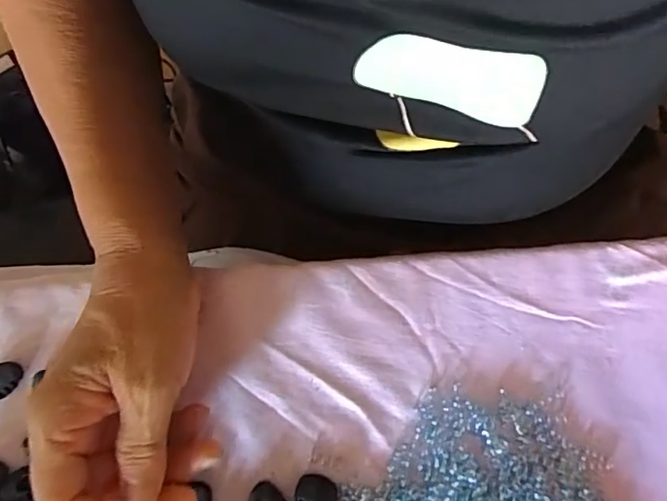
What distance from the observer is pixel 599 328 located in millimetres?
318

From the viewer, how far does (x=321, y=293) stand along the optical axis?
319mm

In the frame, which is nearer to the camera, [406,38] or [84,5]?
[406,38]

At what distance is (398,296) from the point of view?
1.048ft

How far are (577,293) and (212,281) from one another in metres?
0.213

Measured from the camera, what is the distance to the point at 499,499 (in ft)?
0.979

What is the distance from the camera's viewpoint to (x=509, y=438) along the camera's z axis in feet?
1.004

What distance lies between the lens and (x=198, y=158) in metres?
0.410

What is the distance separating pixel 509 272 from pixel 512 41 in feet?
0.503

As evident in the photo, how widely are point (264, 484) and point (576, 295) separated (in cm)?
20.5

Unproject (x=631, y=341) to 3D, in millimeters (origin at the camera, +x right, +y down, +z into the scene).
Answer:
(170, 51, 316)

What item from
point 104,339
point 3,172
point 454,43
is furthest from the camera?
point 3,172

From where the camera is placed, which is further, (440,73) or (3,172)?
(3,172)

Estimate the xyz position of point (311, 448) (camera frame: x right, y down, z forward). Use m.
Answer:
(-0.012, 0.107, 0.312)

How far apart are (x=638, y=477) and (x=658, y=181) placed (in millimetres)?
213

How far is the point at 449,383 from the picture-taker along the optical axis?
314mm

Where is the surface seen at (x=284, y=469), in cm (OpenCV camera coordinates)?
(-2.7, 11.8, 31.1)

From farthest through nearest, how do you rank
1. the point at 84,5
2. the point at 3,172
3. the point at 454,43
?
the point at 3,172 > the point at 84,5 > the point at 454,43

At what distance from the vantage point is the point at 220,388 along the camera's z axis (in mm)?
310

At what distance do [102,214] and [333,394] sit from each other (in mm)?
157

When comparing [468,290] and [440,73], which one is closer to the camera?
[440,73]

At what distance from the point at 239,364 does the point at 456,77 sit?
194mm

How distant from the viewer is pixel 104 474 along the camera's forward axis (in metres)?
0.271
